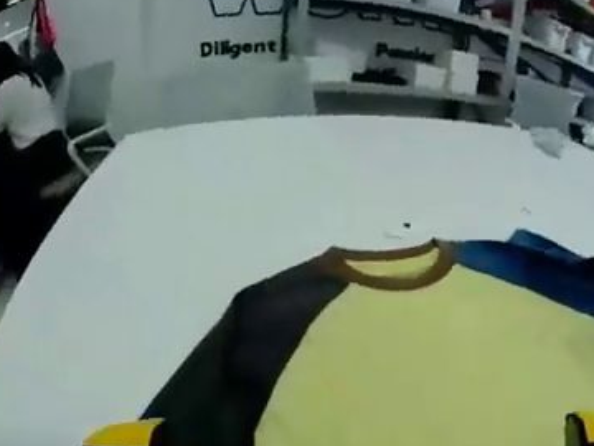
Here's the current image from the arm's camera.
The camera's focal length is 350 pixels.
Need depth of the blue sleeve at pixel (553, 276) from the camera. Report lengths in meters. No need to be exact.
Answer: 0.29m.
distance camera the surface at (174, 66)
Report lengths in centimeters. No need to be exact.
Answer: 218cm.
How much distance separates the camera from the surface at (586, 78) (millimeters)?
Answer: 2710mm.
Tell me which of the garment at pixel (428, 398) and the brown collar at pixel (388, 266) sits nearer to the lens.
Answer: The garment.
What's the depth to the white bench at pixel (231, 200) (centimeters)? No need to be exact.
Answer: 47cm.
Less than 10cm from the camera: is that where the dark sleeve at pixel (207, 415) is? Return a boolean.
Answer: False
